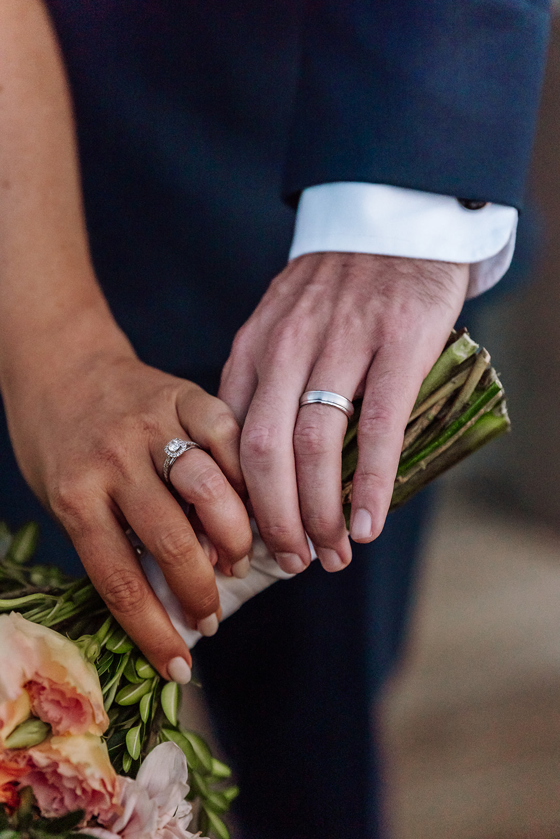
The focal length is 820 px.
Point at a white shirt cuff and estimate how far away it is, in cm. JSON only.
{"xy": [405, 227], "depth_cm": 35.2}
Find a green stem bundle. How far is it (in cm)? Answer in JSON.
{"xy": [441, 420], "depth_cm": 32.6}
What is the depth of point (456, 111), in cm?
35.1
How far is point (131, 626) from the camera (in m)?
0.295
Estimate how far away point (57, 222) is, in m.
0.386
